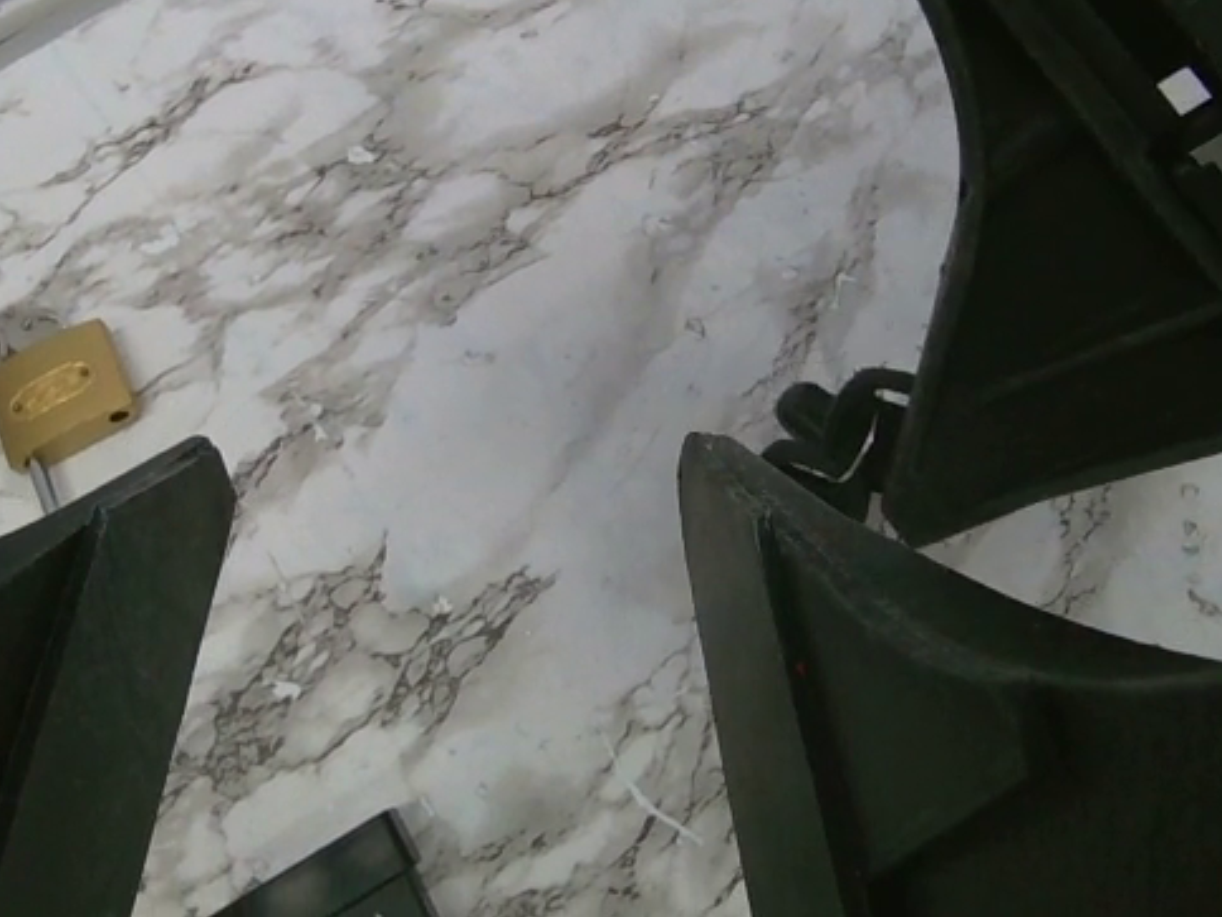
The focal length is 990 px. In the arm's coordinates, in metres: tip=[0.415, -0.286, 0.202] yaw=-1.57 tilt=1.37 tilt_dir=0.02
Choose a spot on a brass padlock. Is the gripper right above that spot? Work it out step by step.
Brass padlock: pixel (61, 395)
Where the gripper would land: (524, 668)
Offset right in the image ≈ -0.160 m
Offset up in the image ≈ 0.092 m
Image right, in the arm's axes = (cos(yaw), sin(yaw)) = (cos(-1.57), sin(-1.57)) = (0.001, -1.000)
Image up, in the arm's axes = (-sin(yaw), cos(yaw)) = (1.000, 0.001)
Move = offset right · image right + offset up · image up = -0.160 · (0.001, -1.000) + 0.092 · (1.000, 0.001) = (0.092, 0.160) m
Target = tip + move = (0.415, -0.286) + (0.092, 0.160) = (0.507, -0.126) m
Length of the move = √(0.092² + 0.160²) = 0.185 m
Lined up (within 0.02 m)? 0.185 ≥ 0.02, so no
